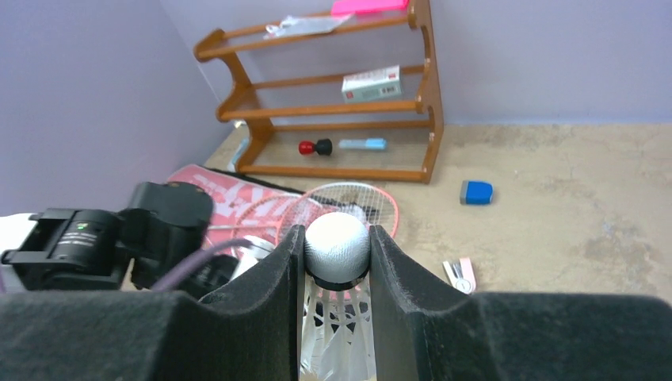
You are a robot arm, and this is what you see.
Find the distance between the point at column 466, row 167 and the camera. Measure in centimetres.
approximately 68.1 cm
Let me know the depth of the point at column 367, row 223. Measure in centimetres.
approximately 63.9 cm
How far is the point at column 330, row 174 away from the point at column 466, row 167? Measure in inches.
approximately 11.2 in
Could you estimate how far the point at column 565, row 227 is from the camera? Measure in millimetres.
approximately 533 mm
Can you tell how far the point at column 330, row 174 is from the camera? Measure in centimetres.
approximately 76.5 cm
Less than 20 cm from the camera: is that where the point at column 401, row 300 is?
yes
